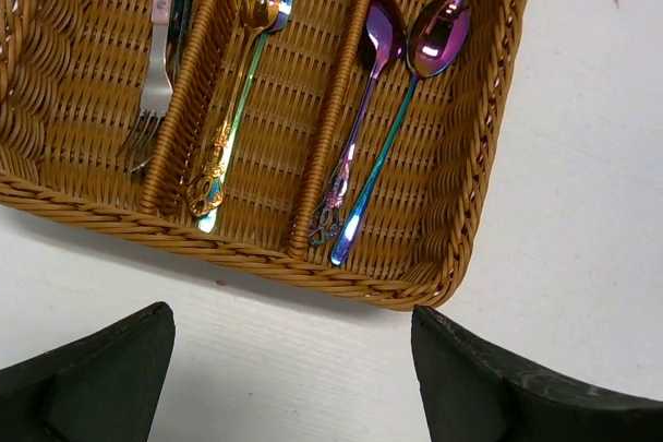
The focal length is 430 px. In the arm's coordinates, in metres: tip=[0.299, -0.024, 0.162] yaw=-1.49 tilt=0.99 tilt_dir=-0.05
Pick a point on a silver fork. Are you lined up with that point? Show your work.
Silver fork: at (137, 146)
Where the gripper would land if lowered straight down: (257, 309)
Gap right in the image ≈ -0.083 m
Gap up in the image ≈ 0.108 m
Image right, in the arm's axes = (cos(yaw), sin(yaw)) = (cos(-1.49), sin(-1.49)) = (0.081, -0.997)
Image up, in the arm's axes = (-sin(yaw), cos(yaw)) = (0.997, 0.081)
Move = gap right × image right + gap up × image up = -0.083 × (0.081, -0.997) + 0.108 × (0.997, 0.081) = (0.101, 0.091) m
Goal = tip + move = (0.299, -0.024) + (0.101, 0.091) = (0.400, 0.067) m
Distance to move = √(0.101² + 0.091²) = 0.136 m
Lined up (within 0.02 m)? 0.136 ≥ 0.02, so no
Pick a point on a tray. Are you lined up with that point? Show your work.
Tray: at (53, 92)
Where the gripper would land if lowered straight down: (257, 309)
Gap right in the image ≈ -0.134 m
Gap up in the image ≈ 0.138 m
Image right, in the arm's axes = (cos(yaw), sin(yaw)) = (cos(-1.49), sin(-1.49)) = (0.081, -0.997)
Image up, in the arm's axes = (-sin(yaw), cos(yaw)) = (0.997, 0.081)
Move = gap right × image right + gap up × image up = -0.134 × (0.081, -0.997) + 0.138 × (0.997, 0.081) = (0.127, 0.145) m
Goal = tip + move = (0.299, -0.024) + (0.127, 0.145) = (0.426, 0.121) m
Distance to move = √(0.127² + 0.145²) = 0.193 m
Lined up (within 0.02 m)? 0.193 ≥ 0.02, so no
